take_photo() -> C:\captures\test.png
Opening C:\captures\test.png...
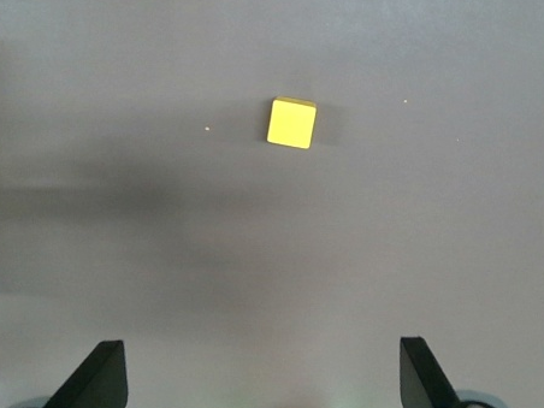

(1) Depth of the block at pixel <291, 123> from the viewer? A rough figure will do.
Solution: 53 centimetres.
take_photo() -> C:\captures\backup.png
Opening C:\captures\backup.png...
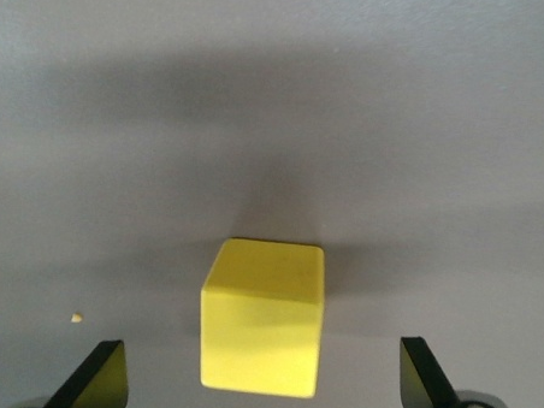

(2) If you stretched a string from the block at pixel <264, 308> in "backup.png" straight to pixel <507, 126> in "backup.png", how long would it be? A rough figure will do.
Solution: 13 centimetres.
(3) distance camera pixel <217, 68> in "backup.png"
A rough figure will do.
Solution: 21 centimetres.
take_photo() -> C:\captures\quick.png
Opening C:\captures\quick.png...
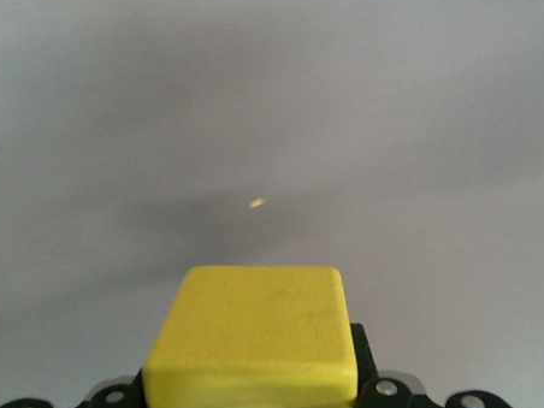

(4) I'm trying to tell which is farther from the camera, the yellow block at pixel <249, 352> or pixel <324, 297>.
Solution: Pixel <324, 297>.
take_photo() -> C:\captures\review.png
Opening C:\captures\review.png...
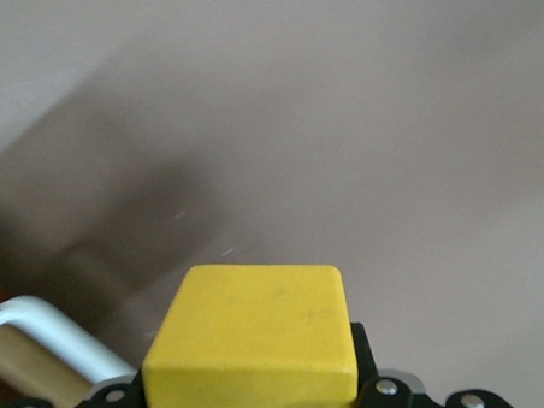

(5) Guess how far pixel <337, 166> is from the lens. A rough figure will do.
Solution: 39 centimetres.
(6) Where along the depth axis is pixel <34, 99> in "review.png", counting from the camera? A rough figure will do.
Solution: 36 centimetres.
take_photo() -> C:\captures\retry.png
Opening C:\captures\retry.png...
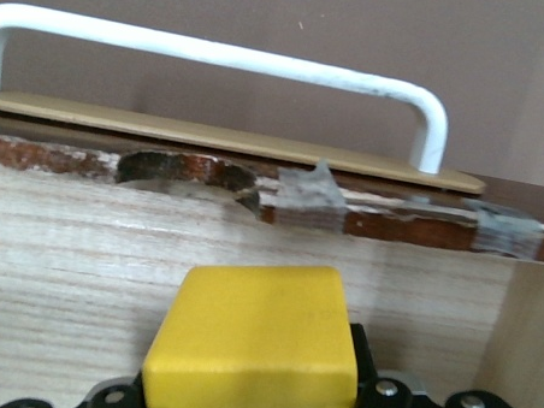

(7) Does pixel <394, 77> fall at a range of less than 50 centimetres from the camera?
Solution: Yes.
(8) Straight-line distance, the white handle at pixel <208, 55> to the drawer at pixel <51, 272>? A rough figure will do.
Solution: 12 centimetres.
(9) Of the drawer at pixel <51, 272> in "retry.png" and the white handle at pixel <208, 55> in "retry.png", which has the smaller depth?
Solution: The white handle.
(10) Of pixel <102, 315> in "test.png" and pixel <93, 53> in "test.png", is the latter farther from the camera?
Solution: No.
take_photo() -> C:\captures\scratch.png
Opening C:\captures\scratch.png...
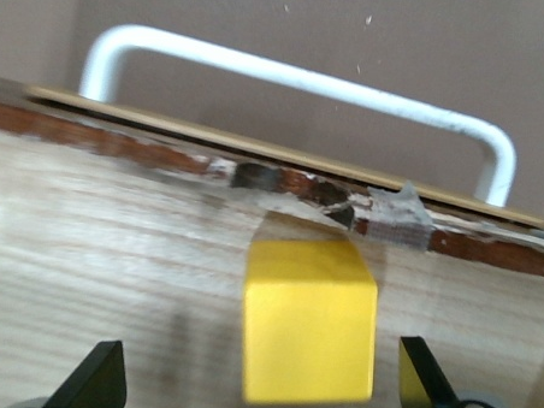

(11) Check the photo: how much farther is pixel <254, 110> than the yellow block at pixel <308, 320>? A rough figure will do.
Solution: 16 centimetres.
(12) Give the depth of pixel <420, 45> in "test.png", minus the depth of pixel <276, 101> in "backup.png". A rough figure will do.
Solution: 32 centimetres.
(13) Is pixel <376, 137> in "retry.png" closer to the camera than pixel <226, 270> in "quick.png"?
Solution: No.
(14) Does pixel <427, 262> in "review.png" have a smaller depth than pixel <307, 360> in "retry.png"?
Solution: No.
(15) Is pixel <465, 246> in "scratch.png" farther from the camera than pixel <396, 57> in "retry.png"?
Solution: No.
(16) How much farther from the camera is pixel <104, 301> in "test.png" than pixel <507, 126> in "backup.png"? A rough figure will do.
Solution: 49 centimetres.
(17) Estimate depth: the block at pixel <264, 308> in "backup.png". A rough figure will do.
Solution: 19 centimetres.
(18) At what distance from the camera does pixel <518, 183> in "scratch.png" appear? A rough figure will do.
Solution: 33 centimetres.
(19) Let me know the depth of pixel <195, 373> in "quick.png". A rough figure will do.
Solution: 11 centimetres.
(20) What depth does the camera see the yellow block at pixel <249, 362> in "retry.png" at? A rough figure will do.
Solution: 11 centimetres.
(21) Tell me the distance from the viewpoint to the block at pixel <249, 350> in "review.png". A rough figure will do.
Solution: 11 centimetres.
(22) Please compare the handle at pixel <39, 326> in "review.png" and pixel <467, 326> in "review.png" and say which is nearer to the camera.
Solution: The handle at pixel <39, 326> in "review.png".
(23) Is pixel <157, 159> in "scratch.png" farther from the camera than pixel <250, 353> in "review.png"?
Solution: Yes.
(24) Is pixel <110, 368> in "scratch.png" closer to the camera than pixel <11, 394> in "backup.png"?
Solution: Yes.
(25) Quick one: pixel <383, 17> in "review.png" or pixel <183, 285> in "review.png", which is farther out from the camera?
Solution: Pixel <383, 17> in "review.png".
